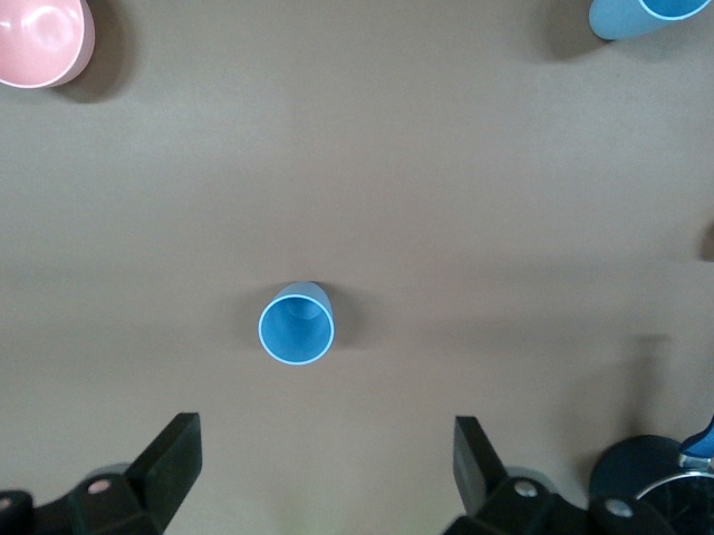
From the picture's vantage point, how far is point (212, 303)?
1.824ft

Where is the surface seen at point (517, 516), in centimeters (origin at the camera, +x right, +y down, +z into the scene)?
(3.5, 5.5, 9.4)

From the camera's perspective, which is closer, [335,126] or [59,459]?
[335,126]

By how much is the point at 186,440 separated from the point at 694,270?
626mm

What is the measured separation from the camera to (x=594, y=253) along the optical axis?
536 mm

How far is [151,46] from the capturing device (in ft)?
1.594

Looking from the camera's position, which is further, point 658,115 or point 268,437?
point 268,437

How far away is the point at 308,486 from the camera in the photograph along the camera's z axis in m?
0.618

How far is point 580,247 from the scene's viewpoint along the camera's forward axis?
53.4 cm

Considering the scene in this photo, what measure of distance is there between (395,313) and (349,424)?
172 millimetres

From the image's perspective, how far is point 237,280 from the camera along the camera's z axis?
54.9cm

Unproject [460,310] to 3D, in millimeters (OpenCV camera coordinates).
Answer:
(129, 53, 555)

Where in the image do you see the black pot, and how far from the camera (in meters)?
[639,469], 0.540 meters

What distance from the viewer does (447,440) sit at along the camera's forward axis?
1.966ft

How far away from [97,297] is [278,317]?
0.246 metres

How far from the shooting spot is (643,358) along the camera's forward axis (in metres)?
0.568

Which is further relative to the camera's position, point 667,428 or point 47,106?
point 667,428

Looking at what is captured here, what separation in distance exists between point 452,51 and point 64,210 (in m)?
0.503
